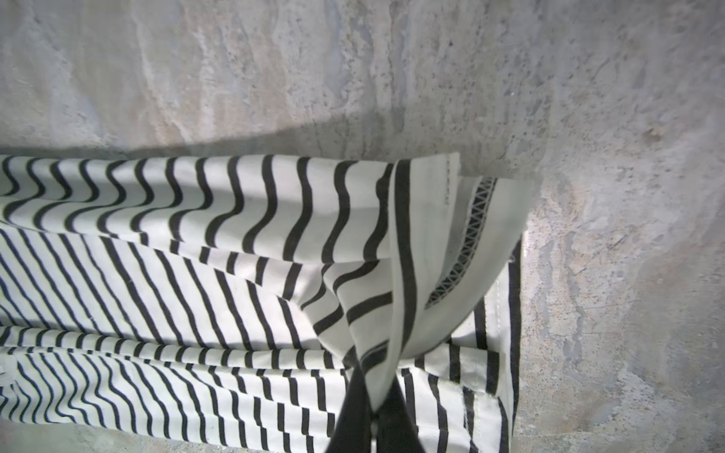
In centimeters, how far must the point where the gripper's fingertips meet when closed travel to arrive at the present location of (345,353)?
2.8

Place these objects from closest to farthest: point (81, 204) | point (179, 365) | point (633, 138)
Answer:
1. point (633, 138)
2. point (81, 204)
3. point (179, 365)

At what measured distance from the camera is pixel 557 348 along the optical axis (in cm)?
13.1

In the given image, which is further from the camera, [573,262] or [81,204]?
[81,204]

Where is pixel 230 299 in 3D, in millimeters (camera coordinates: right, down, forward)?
(-88, 44, 158)

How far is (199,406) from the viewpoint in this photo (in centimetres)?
19.6

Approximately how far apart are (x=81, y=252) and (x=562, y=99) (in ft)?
0.909

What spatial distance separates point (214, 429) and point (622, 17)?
32.3cm

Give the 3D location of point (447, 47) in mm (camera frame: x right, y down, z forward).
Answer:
(29, -63, 97)

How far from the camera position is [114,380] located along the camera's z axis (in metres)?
0.204

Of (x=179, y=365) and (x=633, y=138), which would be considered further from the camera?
(x=179, y=365)

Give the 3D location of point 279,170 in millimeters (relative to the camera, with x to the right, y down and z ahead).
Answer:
(-44, -24, 121)

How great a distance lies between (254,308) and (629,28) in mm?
207

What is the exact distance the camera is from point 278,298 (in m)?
0.151

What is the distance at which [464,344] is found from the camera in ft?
0.457

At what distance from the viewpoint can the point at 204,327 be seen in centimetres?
16.9

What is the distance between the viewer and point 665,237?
10.5cm

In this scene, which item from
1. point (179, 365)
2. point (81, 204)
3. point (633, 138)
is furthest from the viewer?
point (179, 365)

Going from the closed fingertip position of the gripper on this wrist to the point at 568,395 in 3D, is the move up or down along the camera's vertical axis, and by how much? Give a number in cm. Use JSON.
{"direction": "down", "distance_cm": 3.9}

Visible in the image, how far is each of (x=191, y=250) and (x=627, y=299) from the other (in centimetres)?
22.3

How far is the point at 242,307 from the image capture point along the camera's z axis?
0.519ft

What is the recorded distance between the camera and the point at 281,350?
16.2 cm

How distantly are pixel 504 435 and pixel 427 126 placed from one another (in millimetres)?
159

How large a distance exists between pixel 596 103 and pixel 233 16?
0.148 metres

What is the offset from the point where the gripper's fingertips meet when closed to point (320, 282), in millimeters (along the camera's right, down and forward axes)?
(-28, -20, 48)

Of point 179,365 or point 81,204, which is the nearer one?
point 81,204

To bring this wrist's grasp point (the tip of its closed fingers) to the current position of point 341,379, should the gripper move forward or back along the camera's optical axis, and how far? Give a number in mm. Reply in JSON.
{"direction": "forward", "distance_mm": 56}
